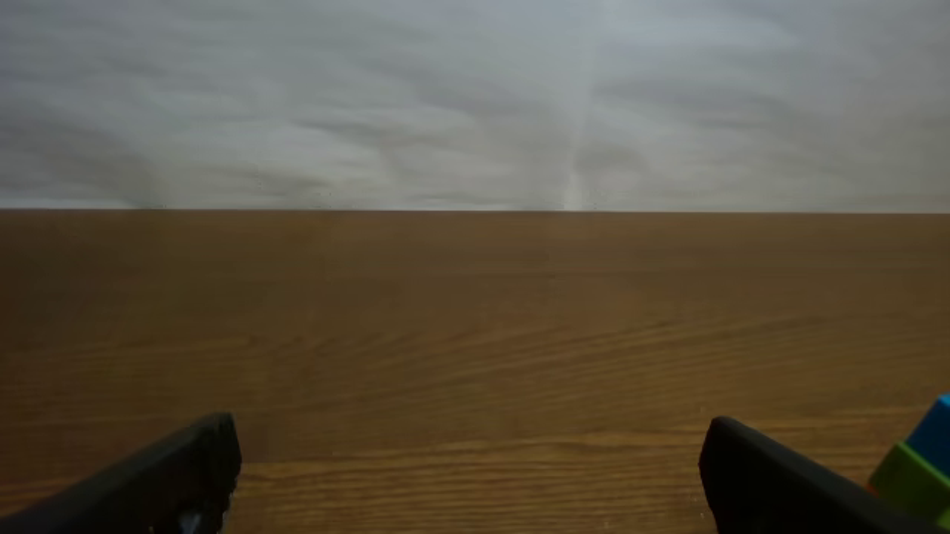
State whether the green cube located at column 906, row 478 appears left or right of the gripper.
right
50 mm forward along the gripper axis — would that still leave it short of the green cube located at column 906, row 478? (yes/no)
Yes
